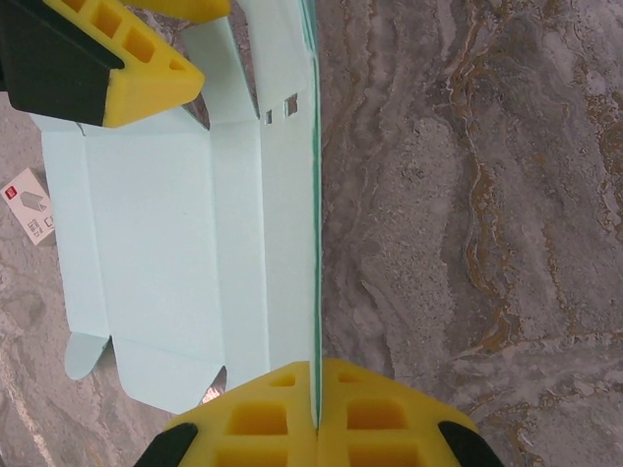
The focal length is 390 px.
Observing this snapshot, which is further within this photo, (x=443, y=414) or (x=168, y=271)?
(x=168, y=271)

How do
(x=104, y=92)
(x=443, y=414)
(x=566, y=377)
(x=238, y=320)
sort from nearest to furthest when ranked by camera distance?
(x=443, y=414) → (x=104, y=92) → (x=238, y=320) → (x=566, y=377)

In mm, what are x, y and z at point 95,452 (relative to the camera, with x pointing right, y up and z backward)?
(-158, -161, -279)

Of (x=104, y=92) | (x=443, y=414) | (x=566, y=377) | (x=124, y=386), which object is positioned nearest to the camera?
(x=443, y=414)

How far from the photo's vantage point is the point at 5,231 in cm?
30.8

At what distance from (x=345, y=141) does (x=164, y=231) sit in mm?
140

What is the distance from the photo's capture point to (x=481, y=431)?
0.815 ft

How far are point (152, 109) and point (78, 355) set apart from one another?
22.1 centimetres

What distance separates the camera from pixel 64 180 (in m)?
0.252

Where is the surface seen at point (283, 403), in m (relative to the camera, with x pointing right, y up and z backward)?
(-0.005, -0.032, -0.072)

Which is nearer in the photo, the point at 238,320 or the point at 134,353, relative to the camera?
the point at 238,320

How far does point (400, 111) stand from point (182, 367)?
232mm

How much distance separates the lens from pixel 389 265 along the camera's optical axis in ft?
0.876

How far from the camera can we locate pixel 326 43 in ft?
0.948

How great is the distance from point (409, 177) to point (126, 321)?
0.219m

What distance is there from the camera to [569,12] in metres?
0.269

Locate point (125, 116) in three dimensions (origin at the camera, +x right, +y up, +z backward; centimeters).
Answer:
(-7.0, 4.4, -14.4)

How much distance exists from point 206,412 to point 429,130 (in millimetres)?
252

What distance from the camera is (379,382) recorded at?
3.09 inches

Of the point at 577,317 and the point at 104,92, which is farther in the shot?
the point at 577,317

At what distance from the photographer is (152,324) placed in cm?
25.0

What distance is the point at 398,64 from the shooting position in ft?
0.921

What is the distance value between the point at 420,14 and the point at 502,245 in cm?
17.9
